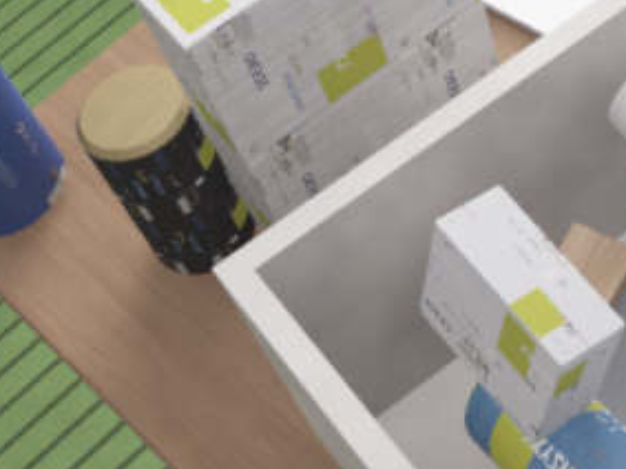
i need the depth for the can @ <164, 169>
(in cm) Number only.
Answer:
76.0
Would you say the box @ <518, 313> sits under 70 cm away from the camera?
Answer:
Yep.
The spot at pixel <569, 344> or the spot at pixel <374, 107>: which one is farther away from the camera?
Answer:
spot at pixel <374, 107>
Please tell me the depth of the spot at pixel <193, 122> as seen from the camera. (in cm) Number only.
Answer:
76.2
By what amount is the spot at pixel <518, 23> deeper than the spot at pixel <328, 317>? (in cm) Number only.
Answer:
20.3
